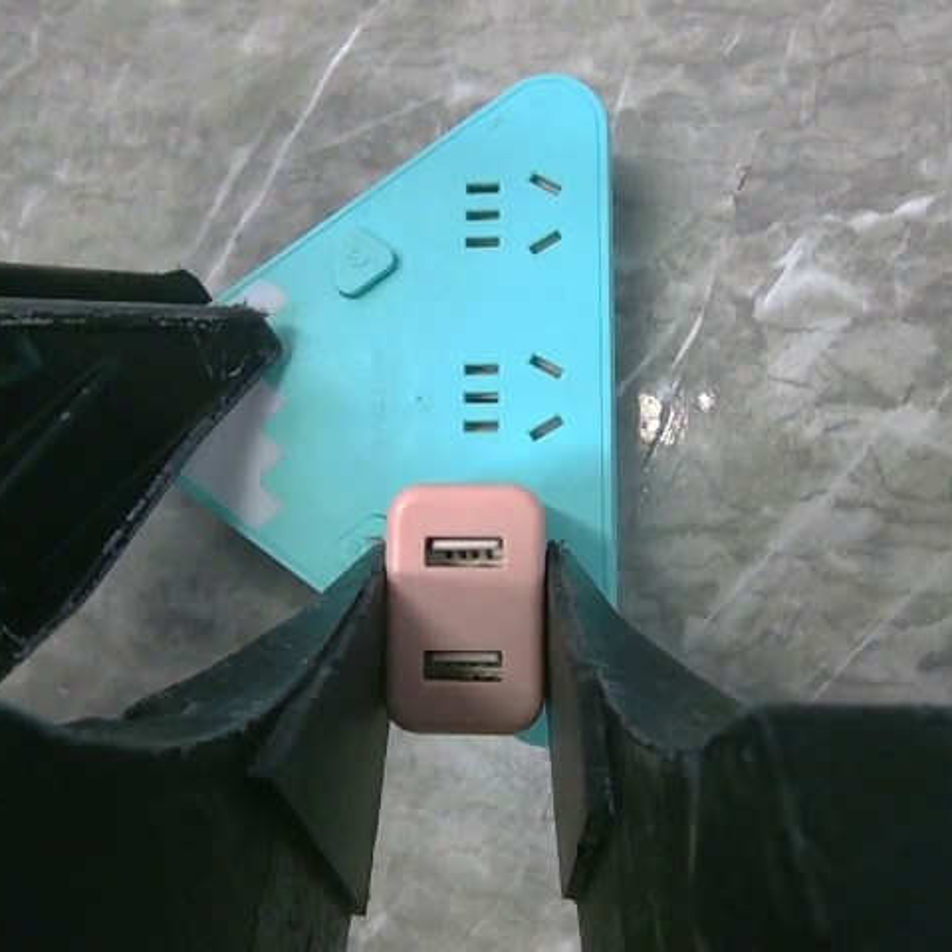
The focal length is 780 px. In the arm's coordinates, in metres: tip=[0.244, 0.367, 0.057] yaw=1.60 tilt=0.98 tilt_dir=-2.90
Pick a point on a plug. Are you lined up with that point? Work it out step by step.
Plug: pixel (467, 633)
Spot straight below the gripper: (468, 568)
Error right in the picture ≈ 0.008 m
Error up in the picture ≈ -0.009 m
Picture right, in the arm's axes = (cos(yaw), sin(yaw)) = (cos(1.60), sin(1.60)) = (-0.029, 1.000)
Picture up, in the arm's axes = (-sin(yaw), cos(yaw)) = (-1.000, -0.029)
Move = error right · picture right + error up · picture up = 0.008 · (-0.029, 1.000) + (-0.009) · (-1.000, -0.029) = (0.009, 0.008) m
Goal = tip + move = (0.244, 0.367) + (0.009, 0.008) = (0.253, 0.375) m
Distance to move = √(0.009² + 0.008²) = 0.012 m
Lined up (within 0.02 m)? 0.012 < 0.02, so yes
